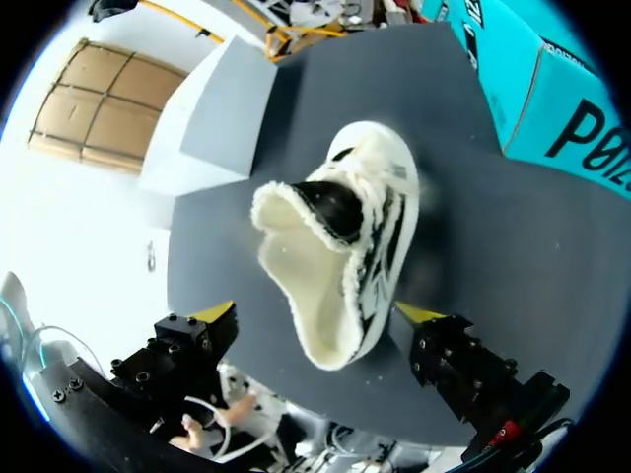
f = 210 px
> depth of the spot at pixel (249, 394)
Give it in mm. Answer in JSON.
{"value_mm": 1242}
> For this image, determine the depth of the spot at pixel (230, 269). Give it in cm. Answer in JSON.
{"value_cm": 35}
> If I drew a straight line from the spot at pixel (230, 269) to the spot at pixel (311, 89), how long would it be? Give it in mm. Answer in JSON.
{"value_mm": 349}
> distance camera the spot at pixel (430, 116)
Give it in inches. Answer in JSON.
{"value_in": 8}
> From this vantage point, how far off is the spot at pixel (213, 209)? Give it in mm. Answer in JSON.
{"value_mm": 400}
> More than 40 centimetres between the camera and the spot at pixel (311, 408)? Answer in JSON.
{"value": false}
